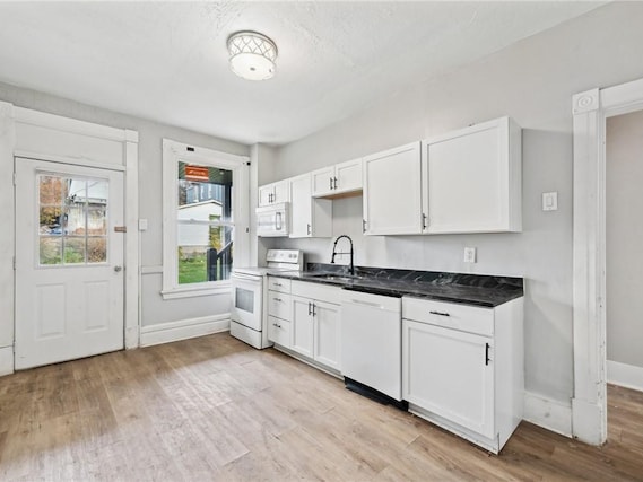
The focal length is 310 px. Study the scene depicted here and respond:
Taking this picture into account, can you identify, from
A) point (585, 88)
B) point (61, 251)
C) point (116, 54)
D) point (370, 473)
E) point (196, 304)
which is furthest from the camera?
point (196, 304)

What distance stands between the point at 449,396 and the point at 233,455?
132cm

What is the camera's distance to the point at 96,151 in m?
3.25

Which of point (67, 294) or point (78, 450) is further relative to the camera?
point (67, 294)

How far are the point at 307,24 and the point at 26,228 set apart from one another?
3.09 meters

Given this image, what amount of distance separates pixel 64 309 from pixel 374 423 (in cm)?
312

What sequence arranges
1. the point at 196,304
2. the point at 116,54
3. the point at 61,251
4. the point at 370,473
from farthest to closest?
1. the point at 196,304
2. the point at 61,251
3. the point at 116,54
4. the point at 370,473

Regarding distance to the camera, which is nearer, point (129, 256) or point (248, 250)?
point (129, 256)

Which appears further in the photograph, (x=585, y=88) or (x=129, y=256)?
(x=129, y=256)

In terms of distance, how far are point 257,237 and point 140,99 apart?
2.05 m

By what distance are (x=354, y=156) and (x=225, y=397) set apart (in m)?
2.62

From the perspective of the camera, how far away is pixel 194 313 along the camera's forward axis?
394 cm

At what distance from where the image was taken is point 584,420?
1907mm

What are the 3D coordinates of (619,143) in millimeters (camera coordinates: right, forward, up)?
(2496, 2657, 814)

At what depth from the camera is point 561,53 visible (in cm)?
204

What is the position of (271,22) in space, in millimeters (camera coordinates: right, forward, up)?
(-319, 1994, 1403)

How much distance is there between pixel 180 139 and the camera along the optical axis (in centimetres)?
384

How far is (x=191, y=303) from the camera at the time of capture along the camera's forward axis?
3913mm

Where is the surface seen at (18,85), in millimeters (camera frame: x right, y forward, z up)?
(-2765, 2806, 1424)

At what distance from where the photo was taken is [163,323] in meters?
3.68

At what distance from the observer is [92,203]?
324 centimetres

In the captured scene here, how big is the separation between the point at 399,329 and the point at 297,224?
74.5 inches

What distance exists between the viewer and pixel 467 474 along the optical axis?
1.62 m
